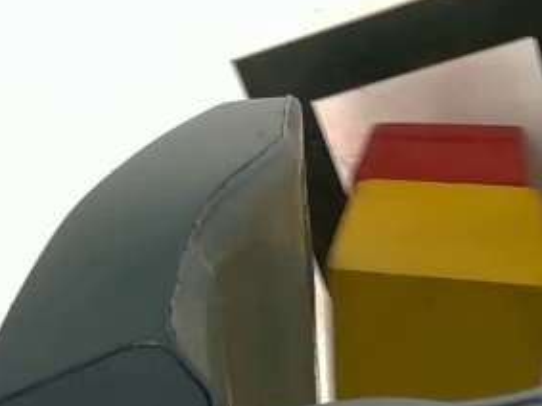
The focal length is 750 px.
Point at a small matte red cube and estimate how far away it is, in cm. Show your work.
Pixel: (449, 154)
Endpoints: (365, 152), (524, 155)
Apparent span = √((524 − 365)² + (155 − 152)²) = 159 px
Actual span ≈ 3.9 cm
Distance = focal length × actual span ÷ apparent span = 750 × 3.9 ÷ 159 = 18.4 cm
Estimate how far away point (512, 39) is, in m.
0.190
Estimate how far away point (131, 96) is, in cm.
22.4
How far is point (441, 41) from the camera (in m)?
0.195
